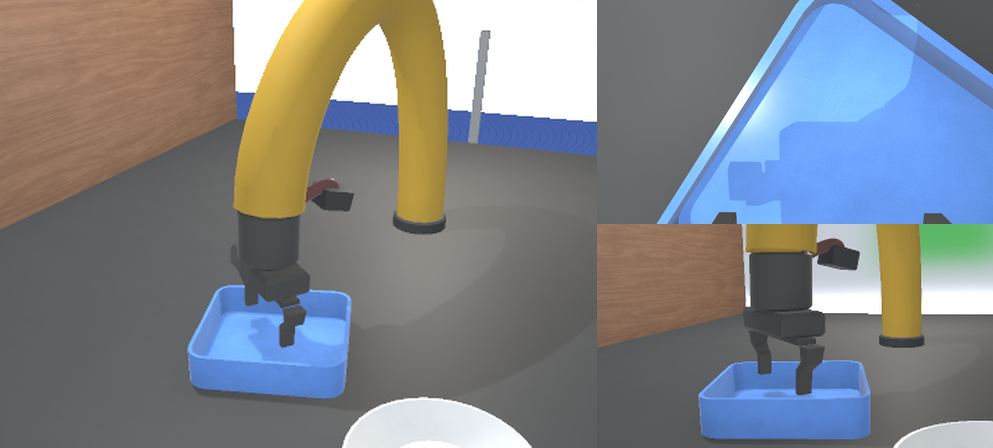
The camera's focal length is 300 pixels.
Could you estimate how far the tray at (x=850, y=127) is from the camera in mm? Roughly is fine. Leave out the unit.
158
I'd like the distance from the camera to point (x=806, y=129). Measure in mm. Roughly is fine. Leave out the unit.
160
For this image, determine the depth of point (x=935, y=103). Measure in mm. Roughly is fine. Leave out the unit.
154
